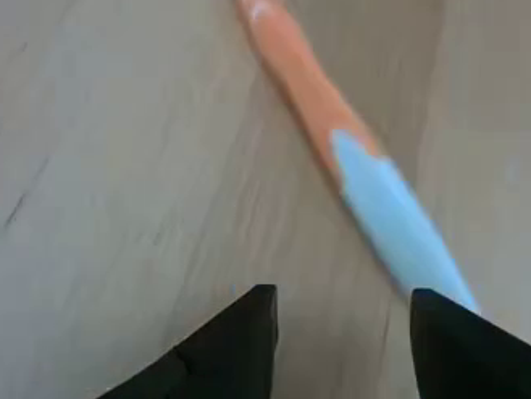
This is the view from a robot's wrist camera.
From the wrist camera's point of view, how high or low is the white-and-orange toothbrush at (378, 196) relative to the gripper's aim in centimeters?
1.7 centimeters up
How far is the white-and-orange toothbrush laterally from where the fingertips are in centimeters?
1.1 centimeters right
In the direction the fingers point, how far is the white-and-orange toothbrush ahead of the jaws in centimeters?
~2.4 centimeters
